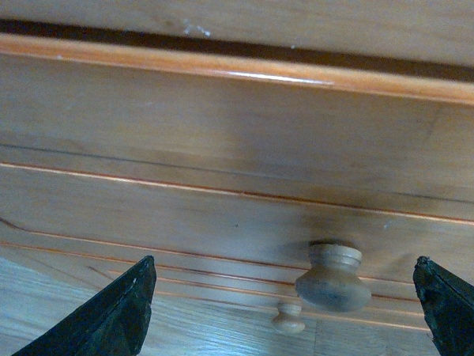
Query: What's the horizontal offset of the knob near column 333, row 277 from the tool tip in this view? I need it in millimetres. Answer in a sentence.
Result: Lining my fingers up with the knob near column 333, row 277 takes a sideways move of 17 mm right.
